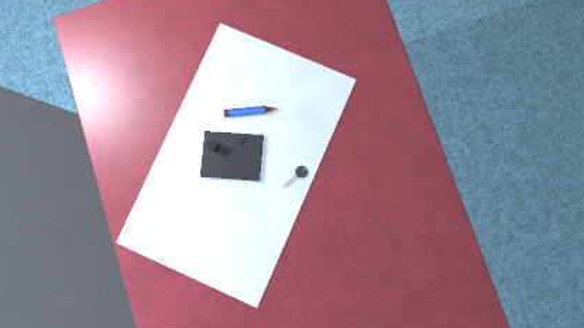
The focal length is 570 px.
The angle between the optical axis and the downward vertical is 6°.
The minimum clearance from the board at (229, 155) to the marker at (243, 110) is 2.7cm.
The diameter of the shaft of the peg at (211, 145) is 1.8cm.
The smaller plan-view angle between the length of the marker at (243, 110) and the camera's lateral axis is 5°.
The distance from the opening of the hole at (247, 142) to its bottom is 0.5cm.
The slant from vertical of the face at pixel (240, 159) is 90°.
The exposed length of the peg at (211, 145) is 2.5cm.
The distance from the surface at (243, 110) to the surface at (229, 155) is 8.4cm.
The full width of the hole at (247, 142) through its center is 2.1cm.
